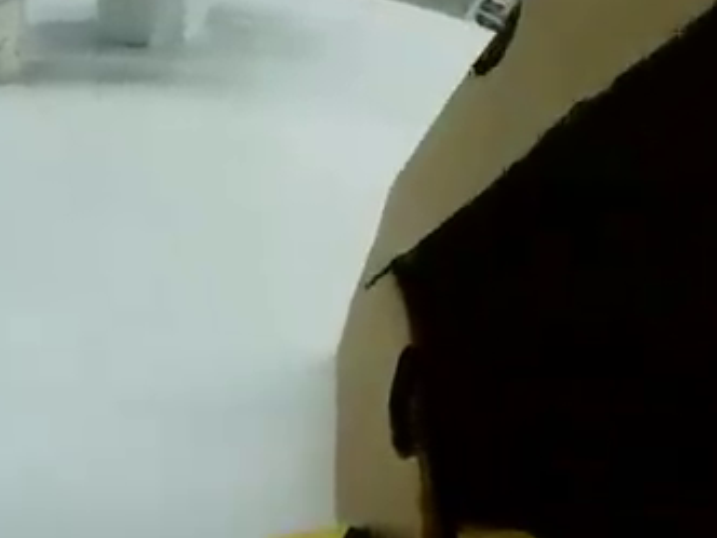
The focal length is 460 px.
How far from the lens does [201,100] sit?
13.99 inches

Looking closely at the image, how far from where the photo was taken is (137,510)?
13.5 cm

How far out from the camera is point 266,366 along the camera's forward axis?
194 millimetres

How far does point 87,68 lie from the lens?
1.229 ft

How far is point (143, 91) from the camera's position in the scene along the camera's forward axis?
35.1cm

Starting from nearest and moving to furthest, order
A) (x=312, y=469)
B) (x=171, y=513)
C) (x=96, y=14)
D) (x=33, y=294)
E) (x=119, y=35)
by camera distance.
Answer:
(x=171, y=513)
(x=312, y=469)
(x=33, y=294)
(x=119, y=35)
(x=96, y=14)

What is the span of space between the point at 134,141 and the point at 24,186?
8.7 cm

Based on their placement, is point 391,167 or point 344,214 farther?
point 391,167

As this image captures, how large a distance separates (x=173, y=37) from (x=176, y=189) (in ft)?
0.95

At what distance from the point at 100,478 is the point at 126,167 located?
202 millimetres

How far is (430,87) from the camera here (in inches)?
19.69

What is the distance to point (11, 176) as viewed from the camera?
24.2cm

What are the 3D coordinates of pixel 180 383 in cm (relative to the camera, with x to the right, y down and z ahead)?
(-7.5, 4.6, 17.7)

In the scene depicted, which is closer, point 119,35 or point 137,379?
point 137,379

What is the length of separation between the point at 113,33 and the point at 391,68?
13.03 inches

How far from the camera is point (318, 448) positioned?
0.17m

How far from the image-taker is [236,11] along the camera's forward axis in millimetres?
583

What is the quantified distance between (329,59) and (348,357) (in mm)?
414

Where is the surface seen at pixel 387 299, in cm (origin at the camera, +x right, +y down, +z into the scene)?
(0.9, 0.9, 14.4)

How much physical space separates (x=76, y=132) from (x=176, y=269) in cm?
17.4

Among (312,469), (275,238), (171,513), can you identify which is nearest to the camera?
(171,513)

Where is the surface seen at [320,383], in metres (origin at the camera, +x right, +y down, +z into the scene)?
(-0.017, 0.049, 0.194)

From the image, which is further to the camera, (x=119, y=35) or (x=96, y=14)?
(x=96, y=14)
